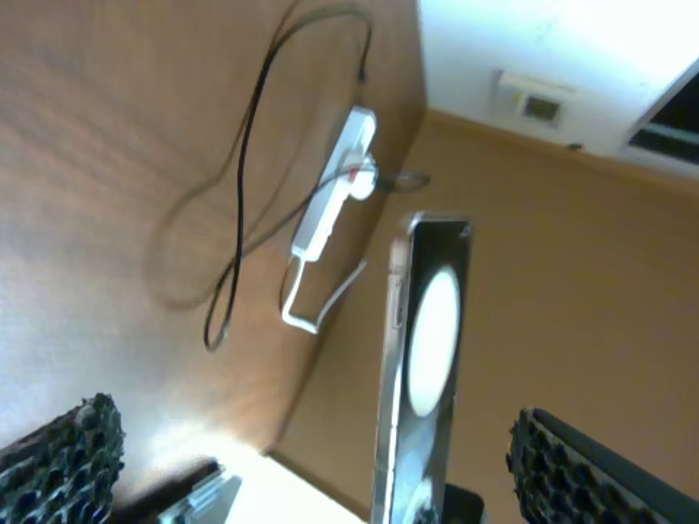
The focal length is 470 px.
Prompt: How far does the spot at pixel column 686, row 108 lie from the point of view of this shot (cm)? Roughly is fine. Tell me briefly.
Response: 72 cm from the camera.

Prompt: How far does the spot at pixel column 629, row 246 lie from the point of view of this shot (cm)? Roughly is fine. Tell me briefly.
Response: 88 cm from the camera.

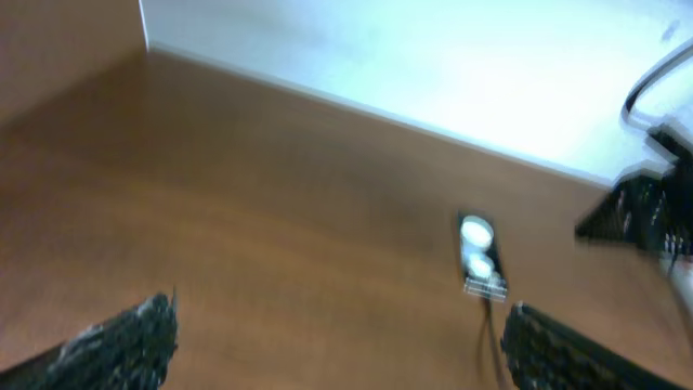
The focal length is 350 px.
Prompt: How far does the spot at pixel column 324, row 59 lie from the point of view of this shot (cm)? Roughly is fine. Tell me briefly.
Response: 78 cm from the camera.

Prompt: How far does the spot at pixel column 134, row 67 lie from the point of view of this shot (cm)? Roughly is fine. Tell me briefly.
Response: 73 cm from the camera.

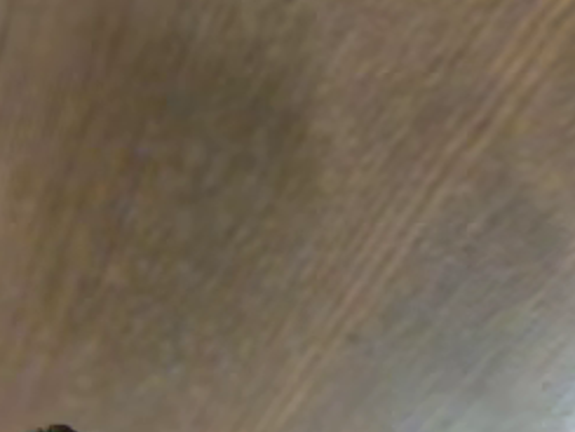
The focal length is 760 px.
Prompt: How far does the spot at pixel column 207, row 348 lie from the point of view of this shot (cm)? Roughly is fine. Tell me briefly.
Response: 21 cm from the camera.

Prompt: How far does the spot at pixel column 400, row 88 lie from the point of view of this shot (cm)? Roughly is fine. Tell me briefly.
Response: 15 cm from the camera.

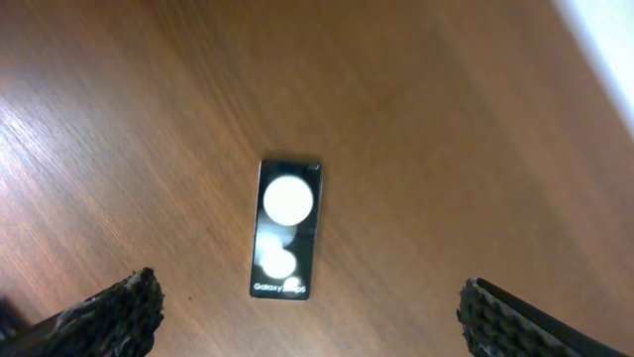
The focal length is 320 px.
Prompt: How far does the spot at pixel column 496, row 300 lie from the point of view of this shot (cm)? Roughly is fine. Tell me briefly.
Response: 8 cm from the camera.

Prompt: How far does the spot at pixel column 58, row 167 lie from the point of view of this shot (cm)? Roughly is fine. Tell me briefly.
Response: 35 cm from the camera.

